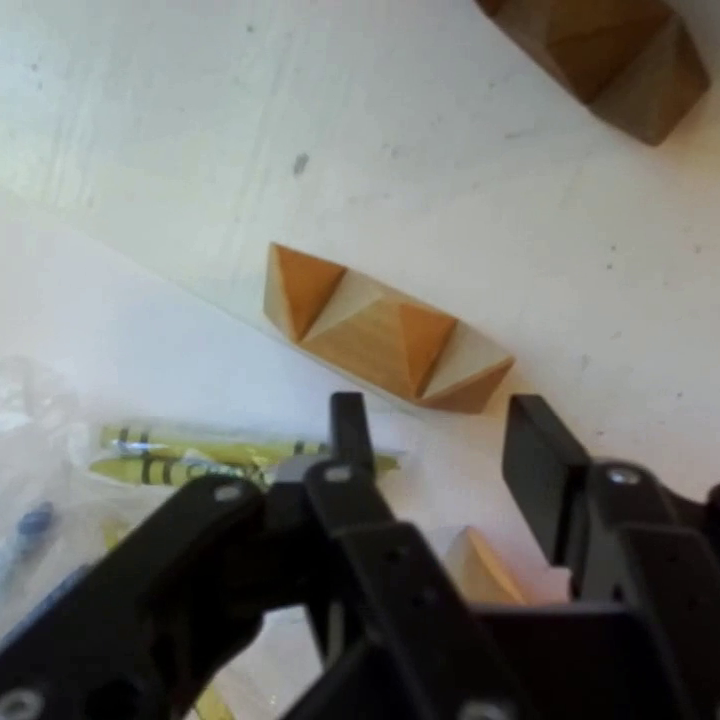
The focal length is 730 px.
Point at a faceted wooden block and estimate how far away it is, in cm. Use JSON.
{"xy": [389, 335], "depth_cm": 17.4}
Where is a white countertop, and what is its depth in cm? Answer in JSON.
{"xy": [655, 320], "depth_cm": 17.7}
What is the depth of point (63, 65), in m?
0.205
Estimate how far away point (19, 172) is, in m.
0.214
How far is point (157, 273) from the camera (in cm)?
20.8
